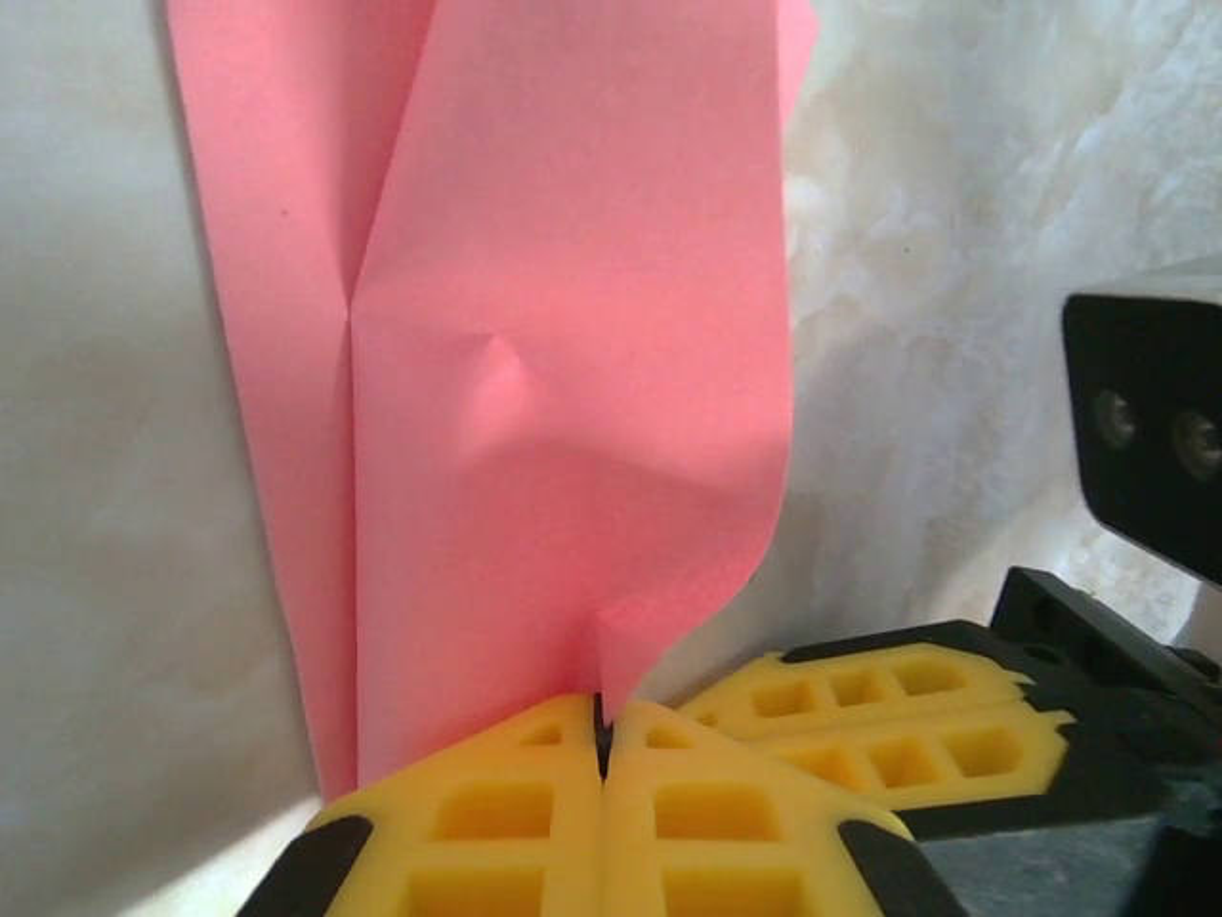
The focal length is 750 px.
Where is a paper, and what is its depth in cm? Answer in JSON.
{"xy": [566, 304], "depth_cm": 8.4}
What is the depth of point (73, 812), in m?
0.075
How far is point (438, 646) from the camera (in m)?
0.086
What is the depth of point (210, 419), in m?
0.074
